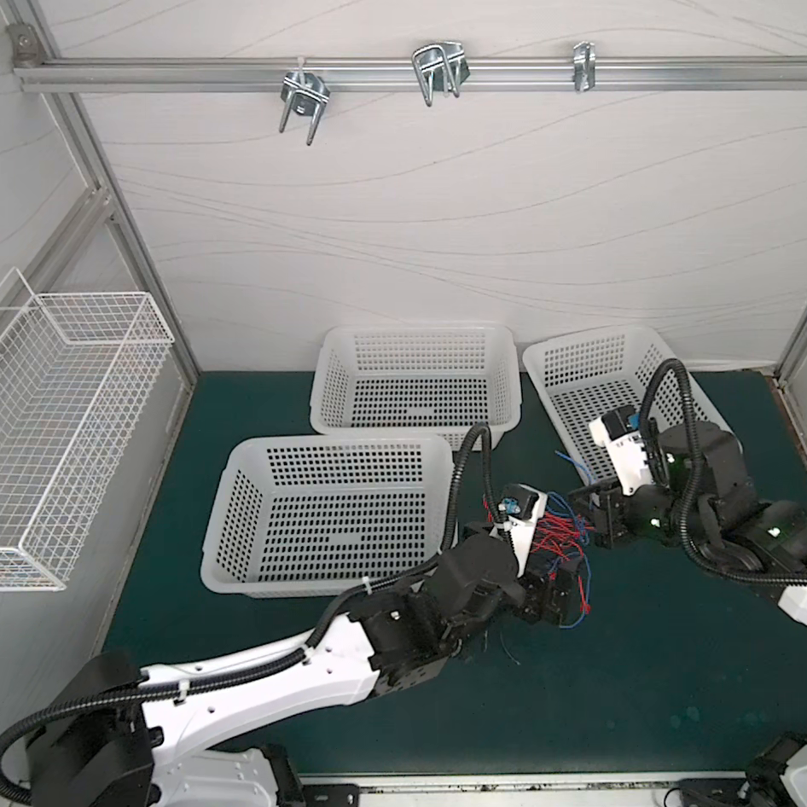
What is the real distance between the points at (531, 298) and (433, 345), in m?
0.206
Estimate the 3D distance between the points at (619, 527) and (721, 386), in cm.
69.9
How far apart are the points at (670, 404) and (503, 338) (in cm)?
32.9
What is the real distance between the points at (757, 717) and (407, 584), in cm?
54.8
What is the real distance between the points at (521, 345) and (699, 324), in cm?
35.0
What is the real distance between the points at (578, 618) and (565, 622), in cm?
17.2
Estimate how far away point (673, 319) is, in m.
1.199
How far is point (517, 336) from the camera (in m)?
1.178
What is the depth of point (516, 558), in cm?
58.4
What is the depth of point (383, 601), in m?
0.580
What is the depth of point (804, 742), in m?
0.670
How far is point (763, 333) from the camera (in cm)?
120.3
